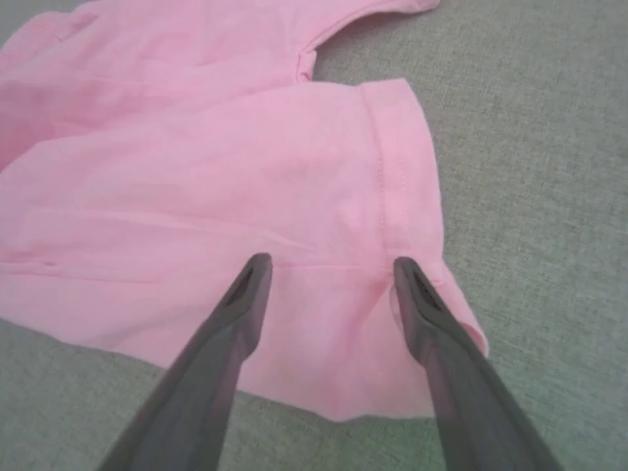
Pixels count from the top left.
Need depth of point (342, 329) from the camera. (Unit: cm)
10.7

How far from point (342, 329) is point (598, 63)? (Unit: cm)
15.9

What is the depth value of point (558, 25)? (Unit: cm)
14.6

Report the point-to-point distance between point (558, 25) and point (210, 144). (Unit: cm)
17.2

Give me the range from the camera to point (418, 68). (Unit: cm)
15.0

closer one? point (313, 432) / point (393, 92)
point (313, 432)

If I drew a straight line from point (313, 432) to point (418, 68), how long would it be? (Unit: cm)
15.8

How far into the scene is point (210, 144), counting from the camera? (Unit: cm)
13.3

